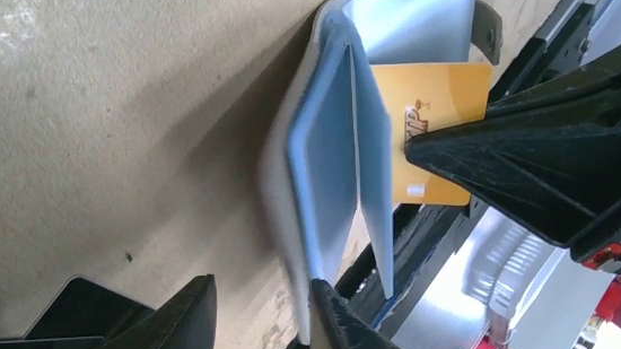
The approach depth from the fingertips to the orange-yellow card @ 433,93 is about 8.4 cm.
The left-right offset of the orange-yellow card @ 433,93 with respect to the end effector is 6.8 cm to the right.
